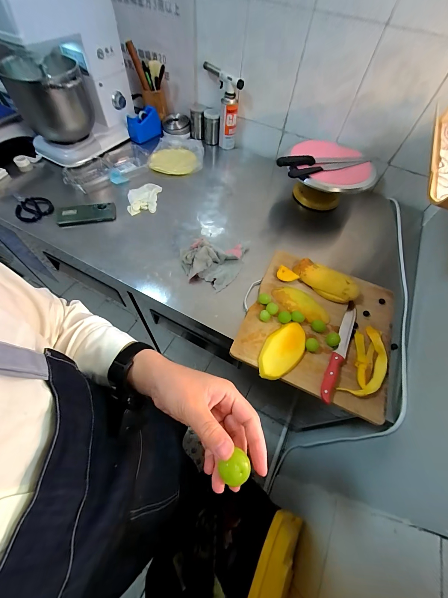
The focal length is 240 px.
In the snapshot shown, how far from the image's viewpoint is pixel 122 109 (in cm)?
91.8

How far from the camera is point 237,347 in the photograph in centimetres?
54.1

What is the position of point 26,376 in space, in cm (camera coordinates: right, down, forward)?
(-16.4, 6.4, 19.9)

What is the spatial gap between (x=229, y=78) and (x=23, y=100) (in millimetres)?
641

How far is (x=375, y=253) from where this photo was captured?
3.484 ft

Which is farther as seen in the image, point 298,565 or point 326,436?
point 326,436

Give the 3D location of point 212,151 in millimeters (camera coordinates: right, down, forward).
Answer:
(-49, -625, 1015)

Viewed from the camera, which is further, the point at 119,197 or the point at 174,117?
the point at 174,117

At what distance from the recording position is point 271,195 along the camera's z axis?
3.054 feet

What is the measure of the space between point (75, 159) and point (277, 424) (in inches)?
54.44

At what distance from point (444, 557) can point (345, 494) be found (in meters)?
0.28

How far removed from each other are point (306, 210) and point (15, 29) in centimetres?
93.6

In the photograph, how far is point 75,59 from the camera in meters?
0.77

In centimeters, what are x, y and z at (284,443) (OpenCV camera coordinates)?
(28.7, 67.9, 112.9)

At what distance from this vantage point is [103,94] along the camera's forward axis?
0.86 meters

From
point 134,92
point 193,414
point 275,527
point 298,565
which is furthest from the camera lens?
point 134,92

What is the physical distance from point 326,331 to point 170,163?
802mm

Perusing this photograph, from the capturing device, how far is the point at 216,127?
95.1cm

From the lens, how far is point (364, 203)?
99.4 centimetres

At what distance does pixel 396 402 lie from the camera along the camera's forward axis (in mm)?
526

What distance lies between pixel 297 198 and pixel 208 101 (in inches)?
20.65

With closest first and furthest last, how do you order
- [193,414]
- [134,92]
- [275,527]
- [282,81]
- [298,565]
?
[193,414]
[275,527]
[298,565]
[282,81]
[134,92]

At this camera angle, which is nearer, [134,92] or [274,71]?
[274,71]
